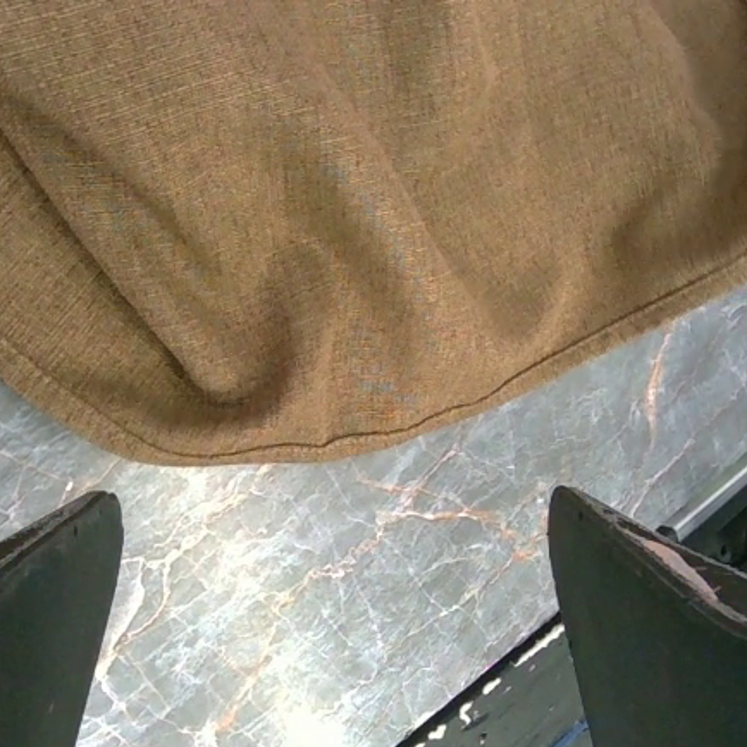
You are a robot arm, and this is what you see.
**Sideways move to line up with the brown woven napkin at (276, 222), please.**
left: 0.7 inches

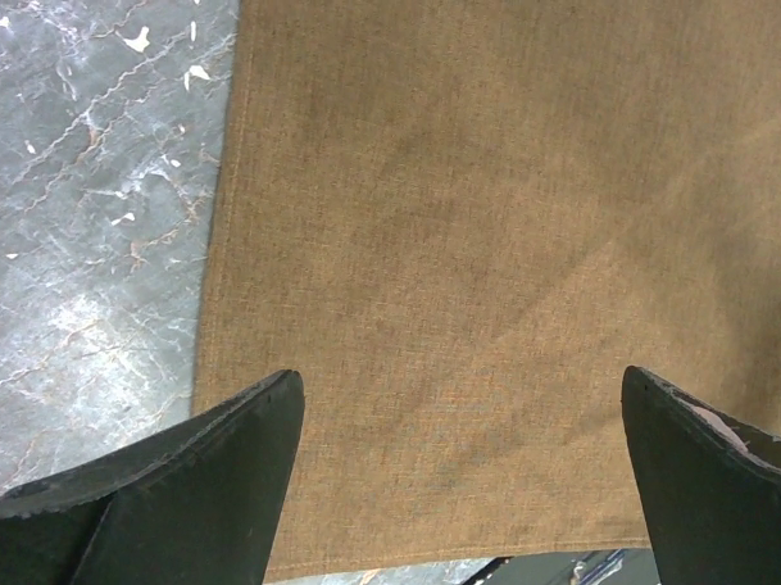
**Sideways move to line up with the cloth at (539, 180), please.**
right: 1.8 inches

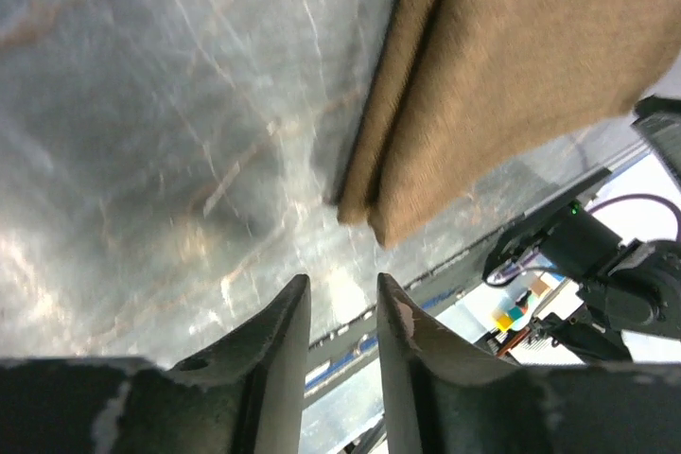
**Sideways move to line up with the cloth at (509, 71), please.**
right: 2.6 inches

